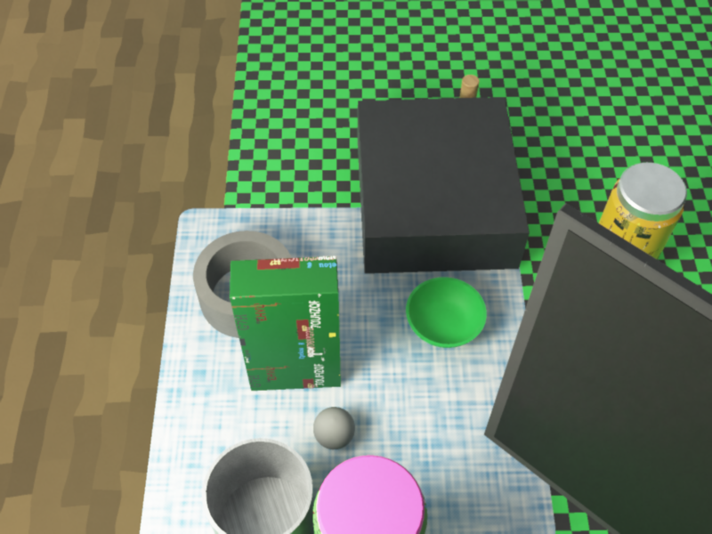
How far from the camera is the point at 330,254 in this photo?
95.3 cm

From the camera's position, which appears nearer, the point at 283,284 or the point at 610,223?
the point at 283,284

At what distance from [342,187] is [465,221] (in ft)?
0.579

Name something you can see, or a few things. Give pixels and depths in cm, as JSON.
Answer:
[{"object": "jar", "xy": [645, 206], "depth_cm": 84.2}]

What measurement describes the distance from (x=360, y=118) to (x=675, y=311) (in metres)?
0.573

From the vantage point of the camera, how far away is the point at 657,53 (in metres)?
1.126

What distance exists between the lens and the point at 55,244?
6.109 feet

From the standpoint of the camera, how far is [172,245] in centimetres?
186.2

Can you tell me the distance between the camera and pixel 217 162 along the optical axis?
6.523 feet

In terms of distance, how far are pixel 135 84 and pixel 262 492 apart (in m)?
1.539

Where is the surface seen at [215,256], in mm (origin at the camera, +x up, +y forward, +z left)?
(11, 899, 145)

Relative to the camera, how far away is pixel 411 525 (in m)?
0.655

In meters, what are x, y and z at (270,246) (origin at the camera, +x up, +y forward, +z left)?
(0.022, 0.900, 0.089)

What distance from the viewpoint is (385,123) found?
3.167ft

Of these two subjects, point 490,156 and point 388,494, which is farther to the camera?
point 490,156

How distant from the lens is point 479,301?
0.893 metres

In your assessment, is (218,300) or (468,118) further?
(468,118)

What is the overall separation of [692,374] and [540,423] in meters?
0.180
